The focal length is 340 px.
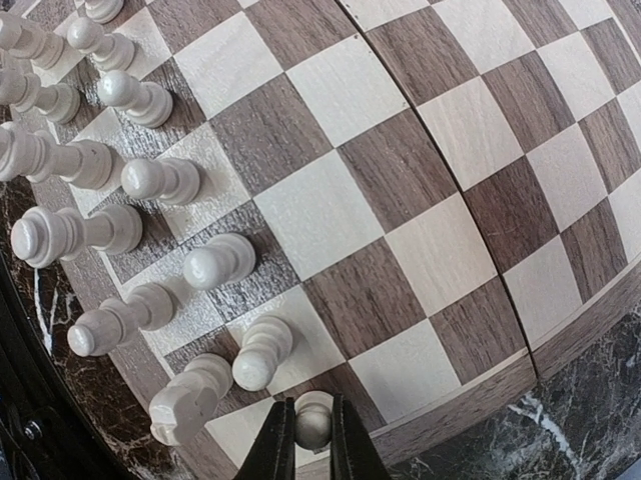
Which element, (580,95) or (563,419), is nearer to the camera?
(580,95)

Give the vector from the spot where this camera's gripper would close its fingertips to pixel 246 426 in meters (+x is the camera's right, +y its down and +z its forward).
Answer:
(-0.024, 0.017, 0.020)

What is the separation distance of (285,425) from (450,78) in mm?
114

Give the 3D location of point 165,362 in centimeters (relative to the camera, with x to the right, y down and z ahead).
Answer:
(-5.4, 4.5, 11.4)

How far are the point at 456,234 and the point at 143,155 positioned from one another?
10.8cm

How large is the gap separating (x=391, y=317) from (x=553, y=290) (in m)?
0.061

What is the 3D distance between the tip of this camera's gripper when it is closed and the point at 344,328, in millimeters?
29

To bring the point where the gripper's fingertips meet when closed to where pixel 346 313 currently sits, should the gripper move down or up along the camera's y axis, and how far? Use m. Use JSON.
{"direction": "up", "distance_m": 0.029}

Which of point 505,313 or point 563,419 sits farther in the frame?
point 563,419

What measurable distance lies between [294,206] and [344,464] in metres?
0.073

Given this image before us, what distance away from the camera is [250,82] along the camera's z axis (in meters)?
0.103

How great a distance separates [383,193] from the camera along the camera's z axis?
103 mm

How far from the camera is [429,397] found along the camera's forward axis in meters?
0.107

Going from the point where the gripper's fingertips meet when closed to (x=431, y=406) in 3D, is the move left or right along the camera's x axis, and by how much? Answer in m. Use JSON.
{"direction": "right", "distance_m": 0.042}

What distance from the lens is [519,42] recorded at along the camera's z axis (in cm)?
9.4

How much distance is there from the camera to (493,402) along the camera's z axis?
0.347ft

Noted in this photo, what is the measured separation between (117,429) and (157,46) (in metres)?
0.187

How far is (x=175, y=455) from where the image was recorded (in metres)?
0.146

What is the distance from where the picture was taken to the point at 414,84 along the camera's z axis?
9.9 cm

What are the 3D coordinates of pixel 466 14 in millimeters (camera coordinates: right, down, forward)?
(55, -80, 95)

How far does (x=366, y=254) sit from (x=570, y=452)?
0.587 feet

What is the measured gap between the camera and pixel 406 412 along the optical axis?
10.9cm

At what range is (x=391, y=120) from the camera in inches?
3.96

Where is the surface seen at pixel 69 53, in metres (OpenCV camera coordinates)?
(-0.104, -0.080, 0.107)
